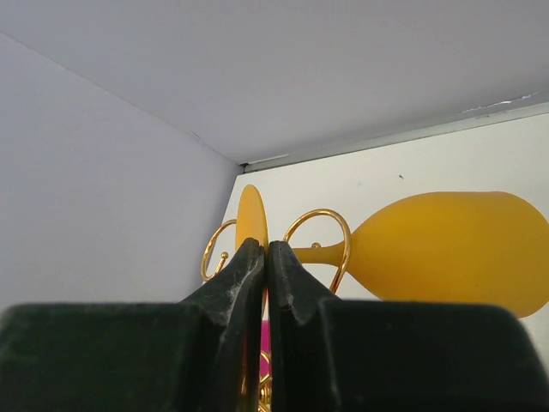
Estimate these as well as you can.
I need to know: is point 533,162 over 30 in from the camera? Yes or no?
No

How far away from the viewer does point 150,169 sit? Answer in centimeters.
~84.7 cm

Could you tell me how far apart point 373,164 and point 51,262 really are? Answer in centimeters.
~68.9 cm

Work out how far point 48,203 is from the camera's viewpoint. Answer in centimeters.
~69.9 cm

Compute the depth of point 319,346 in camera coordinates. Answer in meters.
~0.032 m

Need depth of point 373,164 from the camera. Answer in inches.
~25.3 in

